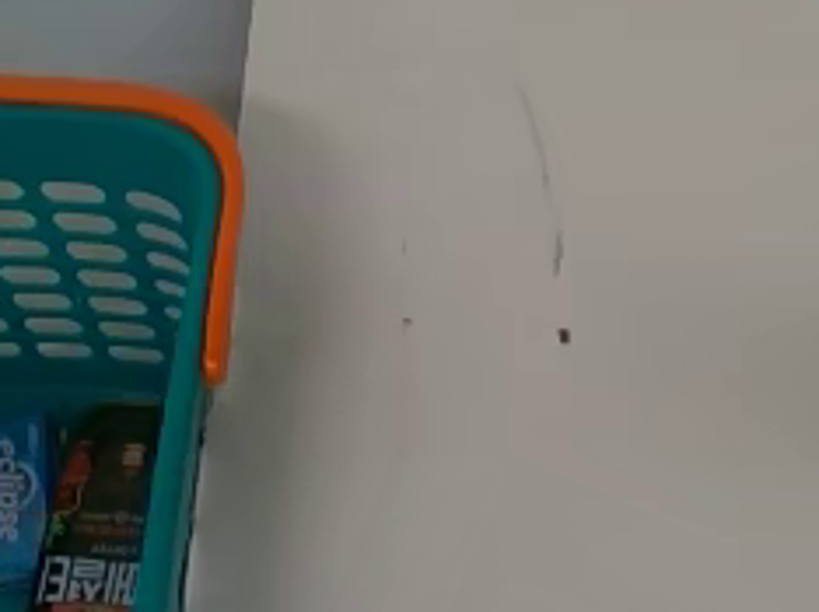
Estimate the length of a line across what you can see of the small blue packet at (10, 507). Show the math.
Physical span ≈ 7.5 cm
Edges: (10, 421), (10, 589)
Span in the image = 589 - 421 = 168 px
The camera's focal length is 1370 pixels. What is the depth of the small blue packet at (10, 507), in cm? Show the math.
Depth = focal length * physical span / span in the image = 1370 * 7.5 / 168 = 61.2 cm
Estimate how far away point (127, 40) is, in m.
0.679
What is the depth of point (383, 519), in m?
0.470
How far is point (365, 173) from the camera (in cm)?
53.5
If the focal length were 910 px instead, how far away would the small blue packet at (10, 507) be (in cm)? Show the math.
Depth = focal length * physical span / span in the image = 910 * 7.5 / 168 = 40.6 cm
